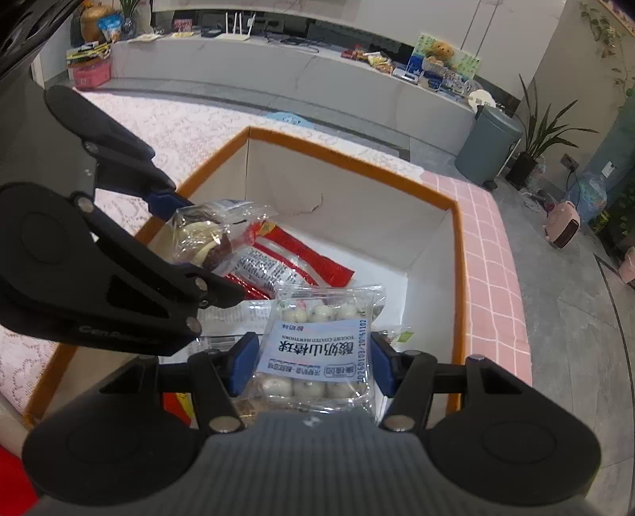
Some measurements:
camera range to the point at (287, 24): 1352 millimeters
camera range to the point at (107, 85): 1441 millimeters
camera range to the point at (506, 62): 1137 millimeters
